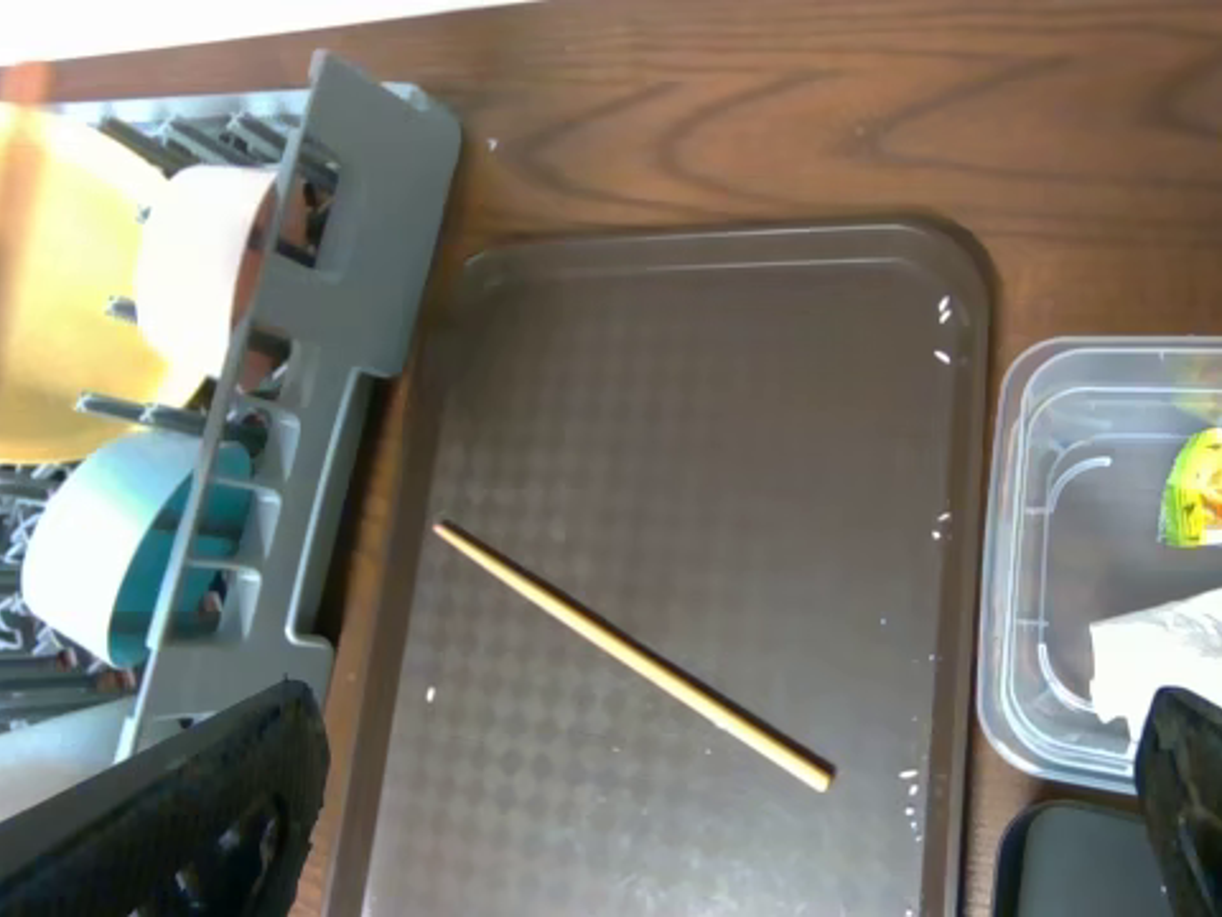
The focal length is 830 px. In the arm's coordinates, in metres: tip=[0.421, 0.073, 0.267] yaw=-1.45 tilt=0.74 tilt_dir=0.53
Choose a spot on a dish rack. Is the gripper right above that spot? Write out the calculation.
Dish rack: pixel (357, 138)
Where the gripper would land: (943, 686)
Error right in the image: about -0.272 m
Error up in the image: about 0.267 m
Image right, in the arm's axes = (cos(yaw), sin(yaw)) = (cos(-1.45), sin(-1.45)) = (0.121, -0.993)
Image up, in the arm's axes = (-sin(yaw), cos(yaw)) = (0.993, 0.121)
Move = error right * image right + error up * image up = -0.272 * (0.121, -0.993) + 0.267 * (0.993, 0.121) = (0.232, 0.302) m
New position = tip + move = (0.421, 0.073) + (0.232, 0.302) = (0.653, 0.375) m
Distance to move = sqrt(0.232^2 + 0.302^2) = 0.381 m
Lined up (within 0.02 m)? 0.381 >= 0.02, so no
